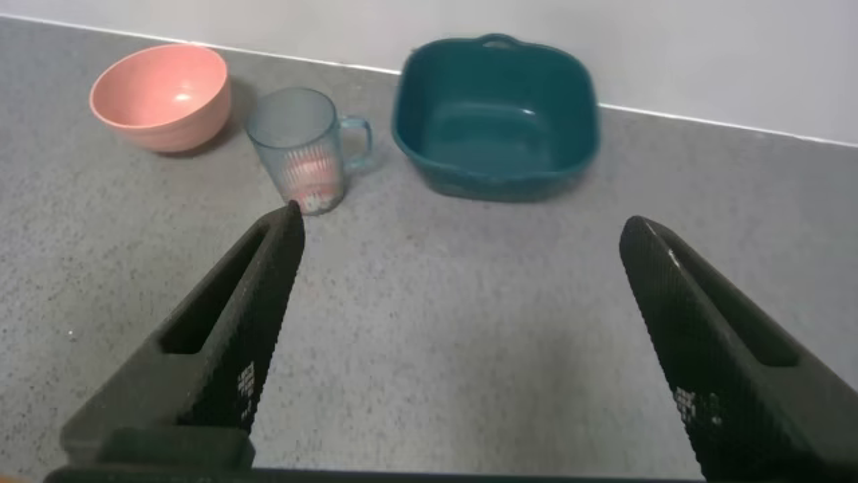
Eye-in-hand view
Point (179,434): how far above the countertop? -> about 31.1 cm
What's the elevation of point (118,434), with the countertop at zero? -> about 31.2 cm
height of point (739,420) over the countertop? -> about 29.9 cm
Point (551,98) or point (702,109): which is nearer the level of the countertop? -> point (702,109)
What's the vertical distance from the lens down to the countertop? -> about 38.0 cm
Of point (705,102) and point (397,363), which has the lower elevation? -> point (397,363)
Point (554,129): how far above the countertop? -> about 2.3 cm
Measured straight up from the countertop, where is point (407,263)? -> about 0.0 cm
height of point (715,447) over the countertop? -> about 29.0 cm
